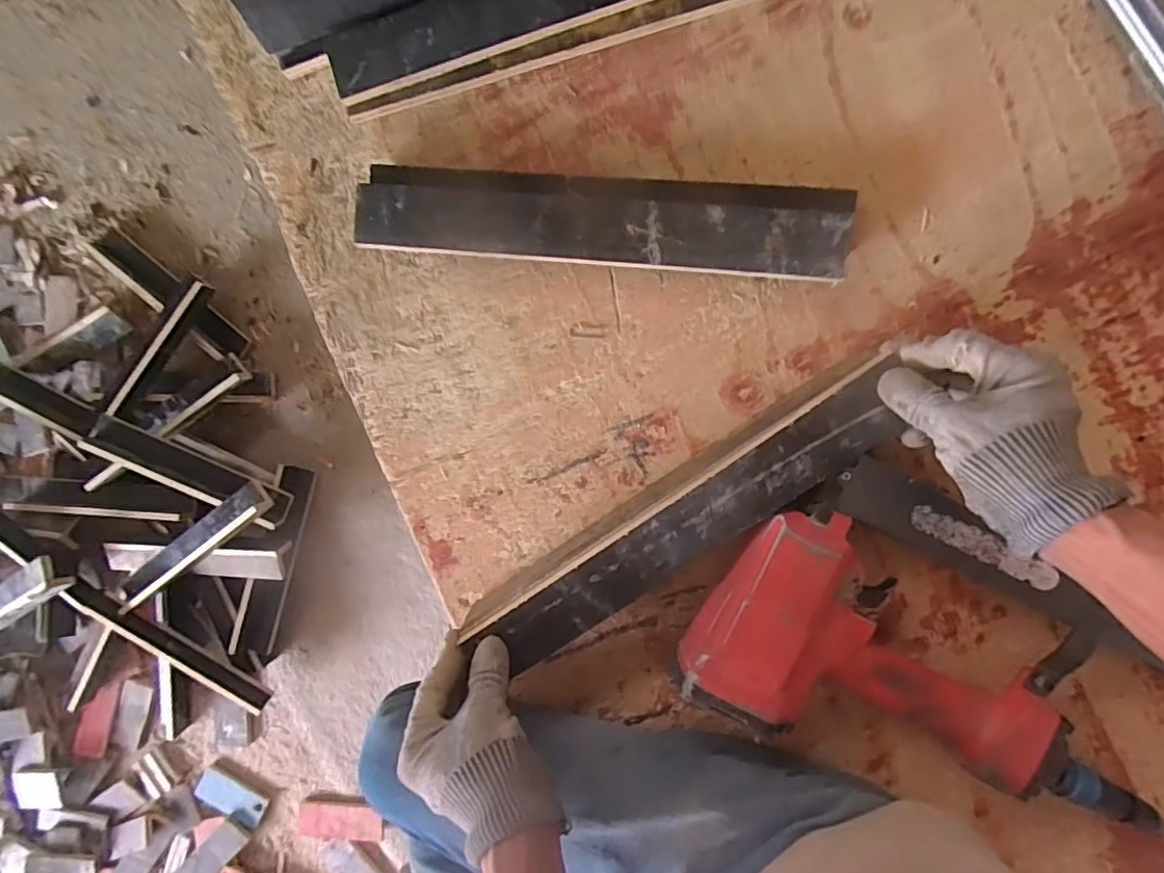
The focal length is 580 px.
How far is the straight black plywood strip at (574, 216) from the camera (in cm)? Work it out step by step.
Opposite edges: (354, 206), (852, 235)
Physical size ≈ 38.1 cm
Apparent size = √((852 − 354)² + (235 − 206)²) = 499 px
Depth = focal length × physical size / apparent size = 580 × 38.1 / 499 = 44.3 cm
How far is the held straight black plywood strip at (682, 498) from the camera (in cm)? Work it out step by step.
Opposite edges: (461, 643), (900, 362)
Physical size ≈ 37.5 cm
Apparent size = √((900 − 461)² + (643 − 362)²) = 521 px
Depth = focal length × physical size / apparent size = 580 × 37.5 / 521 = 41.7 cm
